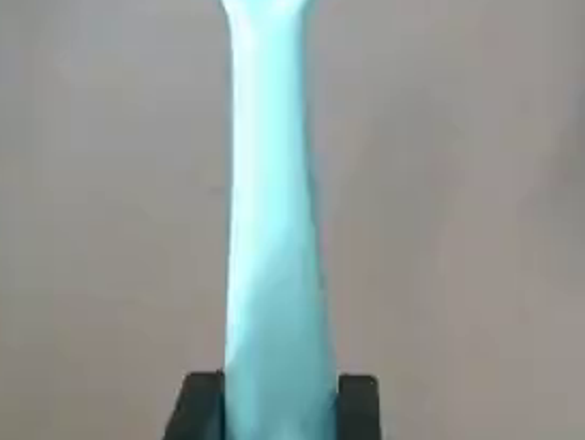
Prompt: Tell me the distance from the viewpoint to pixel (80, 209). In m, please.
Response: 0.309

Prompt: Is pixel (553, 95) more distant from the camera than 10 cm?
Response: yes

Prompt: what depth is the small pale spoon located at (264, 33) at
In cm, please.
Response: 13.1

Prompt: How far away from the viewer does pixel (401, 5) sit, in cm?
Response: 24.7

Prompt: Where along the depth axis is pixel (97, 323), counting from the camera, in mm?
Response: 332

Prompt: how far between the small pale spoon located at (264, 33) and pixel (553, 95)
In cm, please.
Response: 14.6

